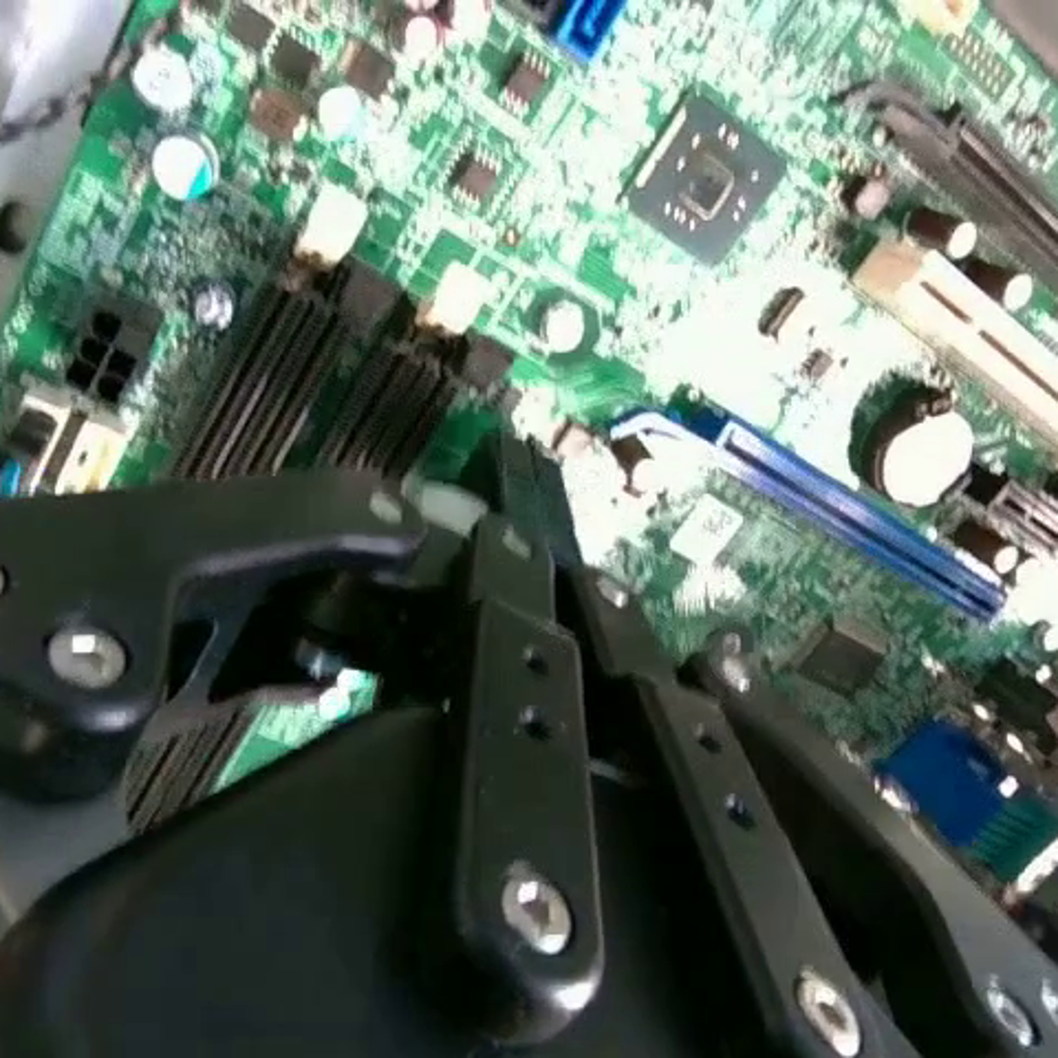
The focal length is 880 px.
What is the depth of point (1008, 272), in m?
0.151
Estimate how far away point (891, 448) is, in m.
0.168
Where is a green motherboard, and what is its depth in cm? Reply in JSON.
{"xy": [505, 144], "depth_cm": 13.3}
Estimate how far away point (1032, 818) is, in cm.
19.7
